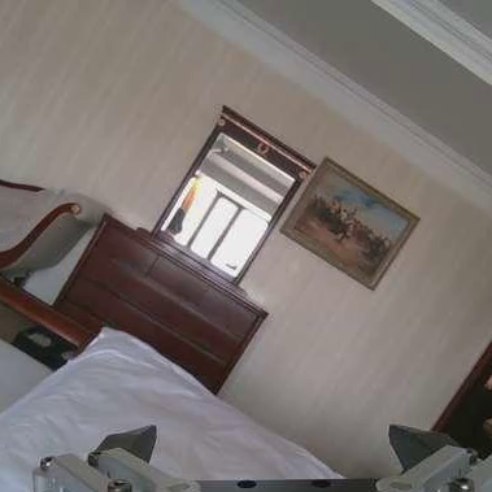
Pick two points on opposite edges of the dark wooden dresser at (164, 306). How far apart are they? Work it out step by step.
Real span ≈ 111.3 cm
Opposite edges: (81, 258), (242, 351)
Apparent span = √((242 − 81)² + (351 − 258)²) = 186 px
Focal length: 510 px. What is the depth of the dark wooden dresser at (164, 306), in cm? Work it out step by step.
Depth = focal length × real span / apparent span = 510 × 111.3 / 186 = 305.2 cm
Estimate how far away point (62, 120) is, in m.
3.370
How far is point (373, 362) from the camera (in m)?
3.678
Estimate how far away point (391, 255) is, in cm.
358.8
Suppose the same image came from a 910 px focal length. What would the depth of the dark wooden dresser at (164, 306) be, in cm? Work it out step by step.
Depth = focal length × real span / apparent span = 910 × 111.3 / 186 = 544.5 cm
